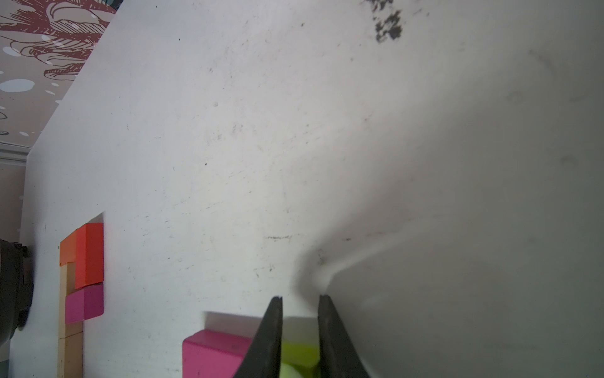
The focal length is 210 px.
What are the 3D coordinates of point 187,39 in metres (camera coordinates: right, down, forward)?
(-0.097, -0.118, 0.182)

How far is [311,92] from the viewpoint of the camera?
11.2 cm

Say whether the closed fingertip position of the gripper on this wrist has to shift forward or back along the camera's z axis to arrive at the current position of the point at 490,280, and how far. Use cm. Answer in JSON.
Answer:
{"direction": "back", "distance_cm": 2.5}

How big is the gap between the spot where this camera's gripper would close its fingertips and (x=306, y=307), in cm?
0.9

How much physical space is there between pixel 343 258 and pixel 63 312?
34.0 centimetres

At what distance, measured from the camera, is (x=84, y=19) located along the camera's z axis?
318 mm

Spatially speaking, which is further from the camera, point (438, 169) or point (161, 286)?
point (161, 286)

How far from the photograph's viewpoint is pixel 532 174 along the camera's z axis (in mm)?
67

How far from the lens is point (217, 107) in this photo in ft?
0.497

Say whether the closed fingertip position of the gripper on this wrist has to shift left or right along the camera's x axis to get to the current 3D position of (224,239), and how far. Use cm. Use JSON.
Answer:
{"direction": "left", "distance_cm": 4.9}

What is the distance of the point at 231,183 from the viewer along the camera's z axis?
5.40 inches

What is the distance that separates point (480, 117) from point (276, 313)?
0.330 feet

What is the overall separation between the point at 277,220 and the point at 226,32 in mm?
135

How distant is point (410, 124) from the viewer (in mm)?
87

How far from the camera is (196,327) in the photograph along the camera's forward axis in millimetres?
142

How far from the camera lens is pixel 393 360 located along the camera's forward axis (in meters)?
0.083

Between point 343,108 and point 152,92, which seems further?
point 152,92

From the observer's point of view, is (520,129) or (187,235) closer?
(520,129)

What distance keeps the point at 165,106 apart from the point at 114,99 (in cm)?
12.9

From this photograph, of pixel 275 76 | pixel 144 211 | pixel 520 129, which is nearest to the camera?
pixel 520 129

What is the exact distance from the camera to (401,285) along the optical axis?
8.3 cm

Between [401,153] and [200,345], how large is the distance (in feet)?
0.458

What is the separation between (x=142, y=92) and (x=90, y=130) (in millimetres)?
151

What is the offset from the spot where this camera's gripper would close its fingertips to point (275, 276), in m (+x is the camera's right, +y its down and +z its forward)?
(-0.014, -0.006, 0.019)

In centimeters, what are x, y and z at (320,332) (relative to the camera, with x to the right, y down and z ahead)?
(0.8, 5.6, 8.7)

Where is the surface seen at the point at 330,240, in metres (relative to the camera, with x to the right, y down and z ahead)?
(0.014, 0.023, 0.100)

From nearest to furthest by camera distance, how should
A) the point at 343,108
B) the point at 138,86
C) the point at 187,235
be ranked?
the point at 343,108, the point at 187,235, the point at 138,86
